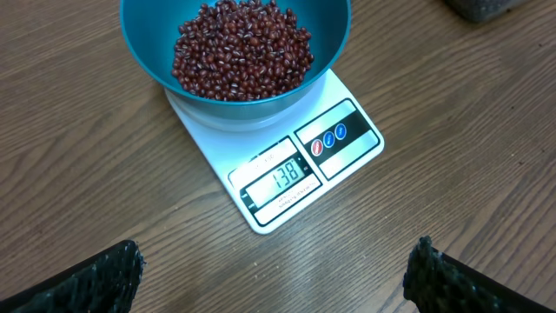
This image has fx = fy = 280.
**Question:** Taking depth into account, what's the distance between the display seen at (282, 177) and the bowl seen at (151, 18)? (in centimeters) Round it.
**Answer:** 17

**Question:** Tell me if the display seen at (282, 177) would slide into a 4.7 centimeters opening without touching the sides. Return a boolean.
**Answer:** true

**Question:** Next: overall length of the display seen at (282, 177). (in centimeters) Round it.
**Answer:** 5

